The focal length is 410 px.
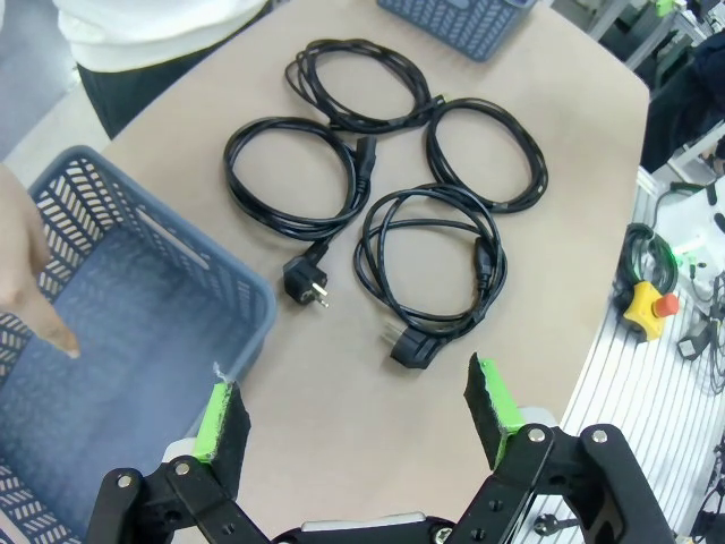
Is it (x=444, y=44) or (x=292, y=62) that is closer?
(x=292, y=62)

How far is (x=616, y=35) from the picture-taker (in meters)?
1.901

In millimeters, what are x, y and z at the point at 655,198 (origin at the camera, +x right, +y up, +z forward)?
(638, 173, 729)

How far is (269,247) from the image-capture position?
15.61 inches

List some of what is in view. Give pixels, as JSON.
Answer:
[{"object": "plugged cable", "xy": [431, 272]}]

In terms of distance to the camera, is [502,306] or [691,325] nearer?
[502,306]

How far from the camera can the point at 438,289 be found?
41.7 centimetres

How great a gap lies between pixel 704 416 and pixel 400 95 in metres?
0.848

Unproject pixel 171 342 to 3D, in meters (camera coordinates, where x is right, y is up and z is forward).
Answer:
(-0.176, -0.059, 0.347)

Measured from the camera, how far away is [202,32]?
42.7cm

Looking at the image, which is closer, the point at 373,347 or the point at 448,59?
the point at 373,347

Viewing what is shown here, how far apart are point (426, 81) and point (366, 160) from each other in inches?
7.57

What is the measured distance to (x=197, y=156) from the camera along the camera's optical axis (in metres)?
0.412

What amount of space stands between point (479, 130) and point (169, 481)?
516 mm

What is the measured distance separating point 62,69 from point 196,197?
1415 millimetres

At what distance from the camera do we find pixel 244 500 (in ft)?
1.050

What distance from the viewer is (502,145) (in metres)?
0.497

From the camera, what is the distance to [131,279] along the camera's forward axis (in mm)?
355
